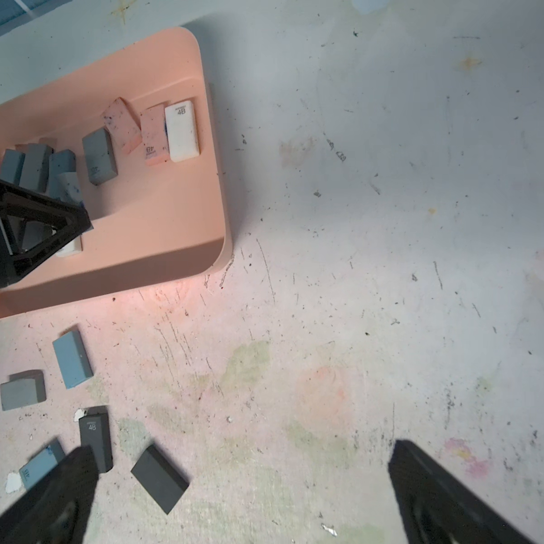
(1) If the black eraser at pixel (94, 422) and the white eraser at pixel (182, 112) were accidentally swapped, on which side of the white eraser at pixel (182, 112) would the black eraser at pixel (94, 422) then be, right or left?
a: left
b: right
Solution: b
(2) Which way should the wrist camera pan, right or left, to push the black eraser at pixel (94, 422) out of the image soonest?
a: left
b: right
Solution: b
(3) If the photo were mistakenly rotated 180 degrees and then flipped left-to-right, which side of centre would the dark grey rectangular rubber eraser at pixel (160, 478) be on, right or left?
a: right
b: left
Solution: b
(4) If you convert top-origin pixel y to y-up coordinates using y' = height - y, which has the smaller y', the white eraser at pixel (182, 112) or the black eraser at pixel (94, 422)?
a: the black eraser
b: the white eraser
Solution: a
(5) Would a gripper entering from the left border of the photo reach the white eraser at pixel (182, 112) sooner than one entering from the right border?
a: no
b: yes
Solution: b
